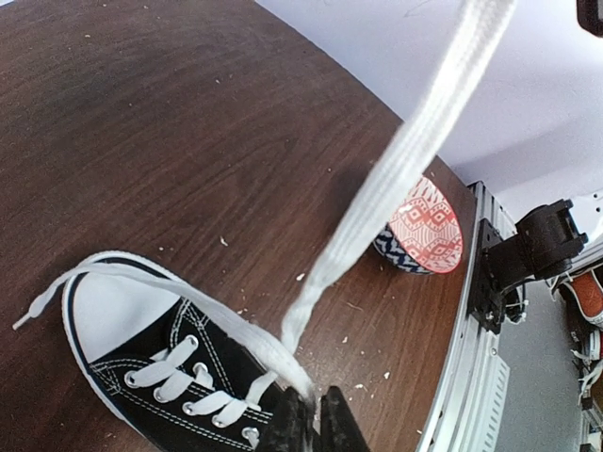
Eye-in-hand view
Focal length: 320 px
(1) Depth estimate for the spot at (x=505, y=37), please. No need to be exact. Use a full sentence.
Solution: The spot at (x=505, y=37) lies at roughly 15in from the camera.
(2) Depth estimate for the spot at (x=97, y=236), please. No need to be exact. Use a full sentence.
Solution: The spot at (x=97, y=236) lies at roughly 7in from the camera.
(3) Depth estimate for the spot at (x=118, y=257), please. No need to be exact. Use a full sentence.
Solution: The spot at (x=118, y=257) lies at roughly 6in from the camera.
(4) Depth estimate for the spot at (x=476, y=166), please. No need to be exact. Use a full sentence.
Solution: The spot at (x=476, y=166) lies at roughly 21in from the camera.
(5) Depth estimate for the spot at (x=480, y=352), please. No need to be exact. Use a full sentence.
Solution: The spot at (x=480, y=352) lies at roughly 13in from the camera.
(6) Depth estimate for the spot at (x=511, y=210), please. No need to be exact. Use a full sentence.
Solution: The spot at (x=511, y=210) lies at roughly 22in from the camera.
